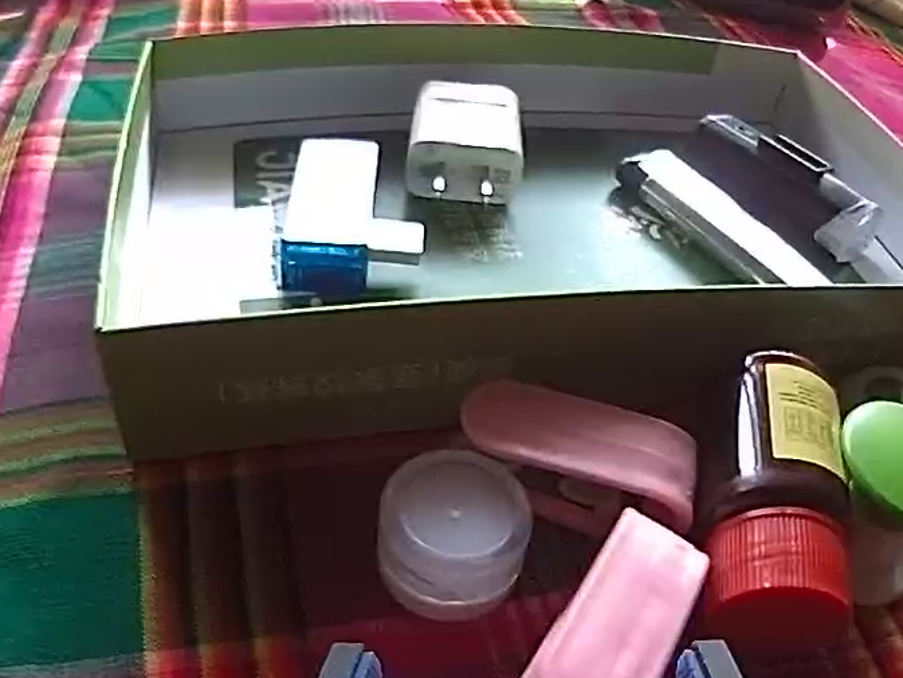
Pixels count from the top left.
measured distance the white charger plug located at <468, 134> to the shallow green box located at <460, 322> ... 98 mm
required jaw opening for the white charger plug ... 32 mm
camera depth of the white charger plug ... 226 mm
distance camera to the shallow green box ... 156 mm
